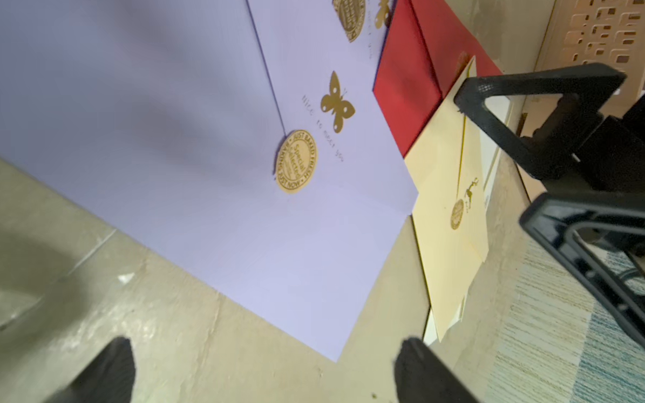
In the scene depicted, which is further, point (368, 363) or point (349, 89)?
point (368, 363)

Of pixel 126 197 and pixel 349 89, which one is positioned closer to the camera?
pixel 126 197

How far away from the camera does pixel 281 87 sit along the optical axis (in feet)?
0.433

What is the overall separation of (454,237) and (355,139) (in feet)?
0.647

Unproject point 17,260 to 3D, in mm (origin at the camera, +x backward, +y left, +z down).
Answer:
(-79, 73, 14)

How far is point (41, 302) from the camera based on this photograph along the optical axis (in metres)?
0.087

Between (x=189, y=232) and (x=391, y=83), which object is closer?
(x=189, y=232)

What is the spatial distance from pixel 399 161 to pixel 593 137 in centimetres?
10.1

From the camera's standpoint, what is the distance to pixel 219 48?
0.348 feet

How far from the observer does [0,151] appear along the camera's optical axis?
7.0cm

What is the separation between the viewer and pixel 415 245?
281 millimetres

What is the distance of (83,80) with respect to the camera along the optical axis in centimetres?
7.9

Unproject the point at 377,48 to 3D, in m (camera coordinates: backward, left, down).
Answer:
(-0.176, -0.026, -0.071)

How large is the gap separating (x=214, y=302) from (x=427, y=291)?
0.750 ft

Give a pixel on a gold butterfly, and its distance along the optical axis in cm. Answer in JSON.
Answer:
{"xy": [337, 107], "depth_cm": 16.3}

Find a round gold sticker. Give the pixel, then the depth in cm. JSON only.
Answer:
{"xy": [295, 160], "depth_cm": 15.0}

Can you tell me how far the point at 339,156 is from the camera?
17.3 centimetres

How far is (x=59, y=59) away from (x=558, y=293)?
0.810 metres

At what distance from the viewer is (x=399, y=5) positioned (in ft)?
0.595
